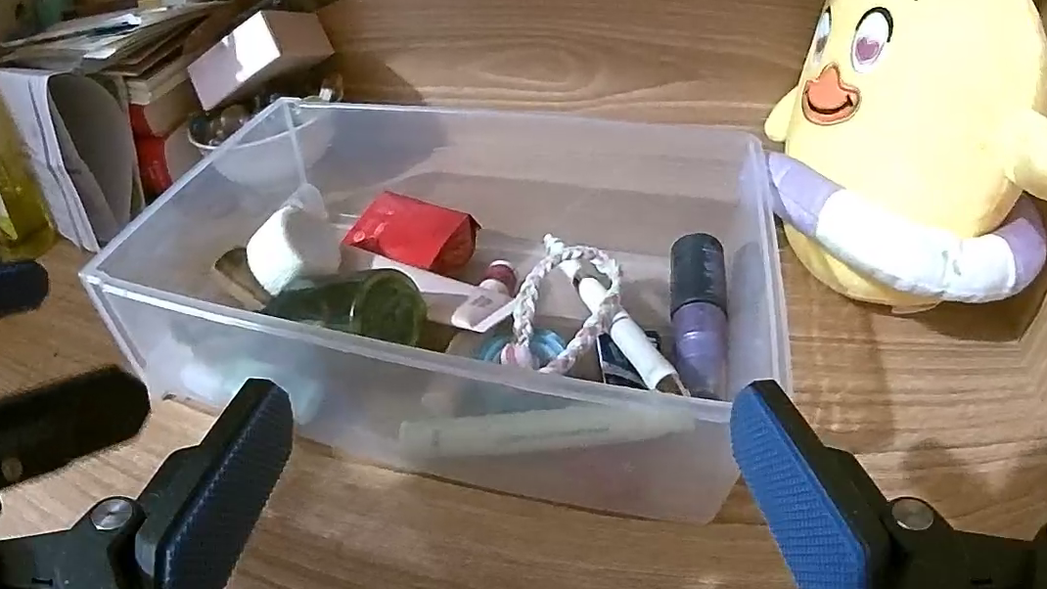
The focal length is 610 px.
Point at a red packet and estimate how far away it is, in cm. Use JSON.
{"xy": [423, 235], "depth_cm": 29.1}
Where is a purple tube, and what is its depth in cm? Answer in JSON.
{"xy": [701, 328], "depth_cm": 23.8}
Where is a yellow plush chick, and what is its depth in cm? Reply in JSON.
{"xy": [912, 124], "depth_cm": 19.8}
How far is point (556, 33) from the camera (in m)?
0.37
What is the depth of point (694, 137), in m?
0.27
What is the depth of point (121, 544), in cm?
6.2
